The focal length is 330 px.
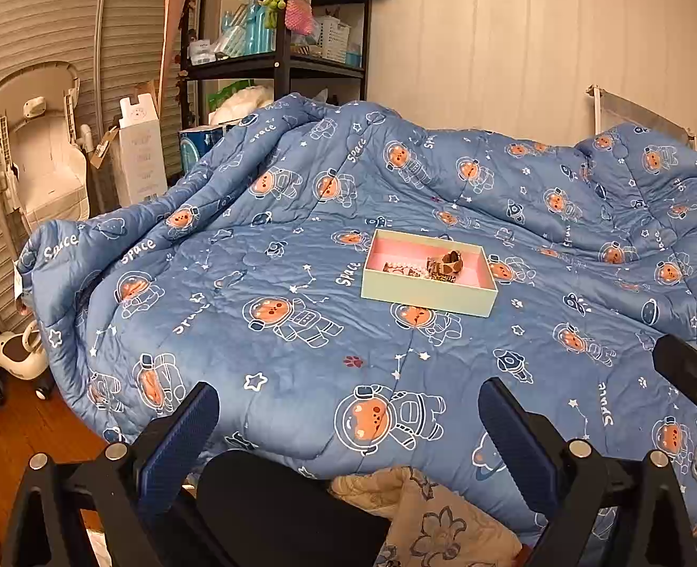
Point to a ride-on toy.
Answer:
[6,356]

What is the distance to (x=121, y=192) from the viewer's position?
76.1 centimetres

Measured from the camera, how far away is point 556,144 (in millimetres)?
1236

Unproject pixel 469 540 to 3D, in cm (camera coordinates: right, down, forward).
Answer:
(9.6, 20.2, 18.3)

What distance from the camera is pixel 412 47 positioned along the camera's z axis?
50.18 inches

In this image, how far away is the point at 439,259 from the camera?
0.57 meters

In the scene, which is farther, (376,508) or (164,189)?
(164,189)

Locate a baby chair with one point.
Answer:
[41,144]

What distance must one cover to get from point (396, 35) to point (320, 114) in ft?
2.73

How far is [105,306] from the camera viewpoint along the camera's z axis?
0.39m

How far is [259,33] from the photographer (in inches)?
31.87

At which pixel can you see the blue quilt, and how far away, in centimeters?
(298, 367), 34.6 centimeters

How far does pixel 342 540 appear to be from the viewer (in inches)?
8.40

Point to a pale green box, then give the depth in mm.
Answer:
[428,296], 453 mm

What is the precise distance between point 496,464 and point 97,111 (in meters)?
1.91

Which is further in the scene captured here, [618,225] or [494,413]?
[618,225]

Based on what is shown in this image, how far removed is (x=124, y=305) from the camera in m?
0.39

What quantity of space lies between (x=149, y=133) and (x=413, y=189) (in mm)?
694

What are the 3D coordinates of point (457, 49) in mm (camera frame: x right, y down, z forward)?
(520, -1125, 1196)

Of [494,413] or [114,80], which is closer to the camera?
[494,413]

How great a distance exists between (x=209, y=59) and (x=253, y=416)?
1.21 meters
